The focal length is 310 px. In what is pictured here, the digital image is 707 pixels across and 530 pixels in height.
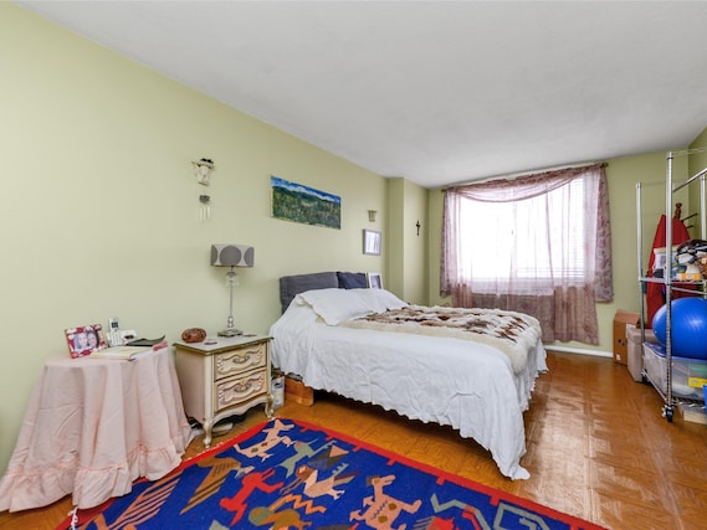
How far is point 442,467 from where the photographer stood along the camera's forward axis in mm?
1800

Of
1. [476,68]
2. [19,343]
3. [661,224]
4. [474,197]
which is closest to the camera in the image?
[19,343]

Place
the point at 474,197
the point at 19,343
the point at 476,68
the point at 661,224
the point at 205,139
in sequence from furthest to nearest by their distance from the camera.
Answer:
the point at 474,197
the point at 661,224
the point at 205,139
the point at 476,68
the point at 19,343

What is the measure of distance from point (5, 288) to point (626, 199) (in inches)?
229

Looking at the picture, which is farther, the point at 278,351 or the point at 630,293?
the point at 630,293

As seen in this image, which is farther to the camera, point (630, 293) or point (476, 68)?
point (630, 293)

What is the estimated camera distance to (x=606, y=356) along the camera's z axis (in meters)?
3.98

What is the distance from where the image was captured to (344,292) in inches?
128

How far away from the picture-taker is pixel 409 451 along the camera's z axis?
77.8 inches

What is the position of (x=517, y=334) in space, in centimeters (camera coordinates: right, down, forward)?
(125, 53, 235)

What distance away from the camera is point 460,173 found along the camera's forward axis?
14.9 feet

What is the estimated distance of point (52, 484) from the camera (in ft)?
5.25

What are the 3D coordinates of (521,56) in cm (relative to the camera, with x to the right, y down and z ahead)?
(111, -138, 203)

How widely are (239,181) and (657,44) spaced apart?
3139mm

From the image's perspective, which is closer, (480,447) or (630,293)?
(480,447)

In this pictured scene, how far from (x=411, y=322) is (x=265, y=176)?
1956 millimetres

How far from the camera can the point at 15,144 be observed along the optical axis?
1.77 m

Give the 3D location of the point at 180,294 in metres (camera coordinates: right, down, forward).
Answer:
(-1.31, 0.23, 2.46)

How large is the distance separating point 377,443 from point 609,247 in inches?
154

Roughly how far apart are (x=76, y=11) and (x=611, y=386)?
492 cm

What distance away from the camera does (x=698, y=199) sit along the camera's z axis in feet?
10.8

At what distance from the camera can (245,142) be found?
292cm

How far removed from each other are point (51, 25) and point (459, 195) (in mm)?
4746
